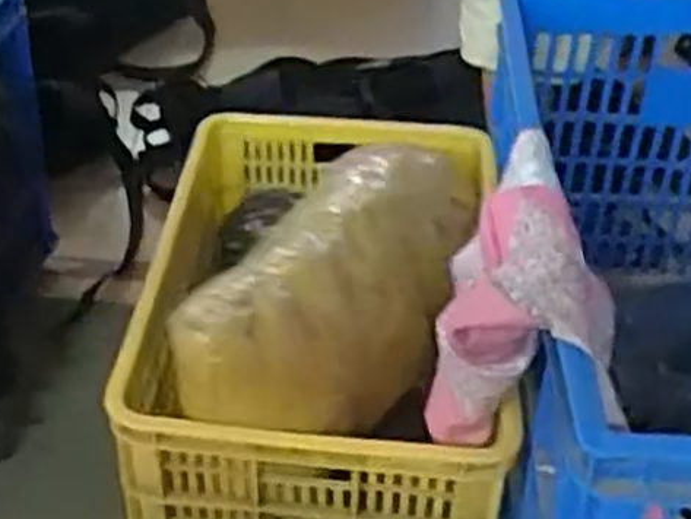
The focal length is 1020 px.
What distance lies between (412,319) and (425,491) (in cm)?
18.1

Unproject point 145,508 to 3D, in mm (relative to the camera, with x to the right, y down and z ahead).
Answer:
(-217, 269, 1106)

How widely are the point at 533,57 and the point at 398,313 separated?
555 millimetres

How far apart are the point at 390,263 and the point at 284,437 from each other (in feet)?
0.95

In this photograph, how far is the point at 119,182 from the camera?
6.290 feet

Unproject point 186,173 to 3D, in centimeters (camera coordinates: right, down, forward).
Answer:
(-23.5, -12.7, 148.4)

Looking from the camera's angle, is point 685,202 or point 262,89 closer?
point 685,202

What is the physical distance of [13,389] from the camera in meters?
1.46

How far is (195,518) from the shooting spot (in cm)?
111.0

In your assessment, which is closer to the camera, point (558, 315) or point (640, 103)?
point (558, 315)

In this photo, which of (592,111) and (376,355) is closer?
(376,355)

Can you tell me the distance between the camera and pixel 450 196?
129.7 cm

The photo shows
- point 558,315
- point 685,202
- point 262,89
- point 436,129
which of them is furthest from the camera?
point 262,89

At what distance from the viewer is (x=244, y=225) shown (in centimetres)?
149.2

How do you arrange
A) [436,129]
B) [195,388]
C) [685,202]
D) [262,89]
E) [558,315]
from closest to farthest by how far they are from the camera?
1. [558,315]
2. [195,388]
3. [436,129]
4. [685,202]
5. [262,89]

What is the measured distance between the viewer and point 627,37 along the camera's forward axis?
1.43 m

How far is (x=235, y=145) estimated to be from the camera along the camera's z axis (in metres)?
1.49

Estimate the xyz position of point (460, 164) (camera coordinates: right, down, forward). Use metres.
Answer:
(0.151, -0.125, 1.347)

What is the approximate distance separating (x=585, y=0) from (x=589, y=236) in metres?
0.41

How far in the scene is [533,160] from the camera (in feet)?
3.48

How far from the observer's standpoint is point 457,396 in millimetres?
1047

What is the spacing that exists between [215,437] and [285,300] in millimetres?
156

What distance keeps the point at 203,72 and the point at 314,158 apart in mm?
650
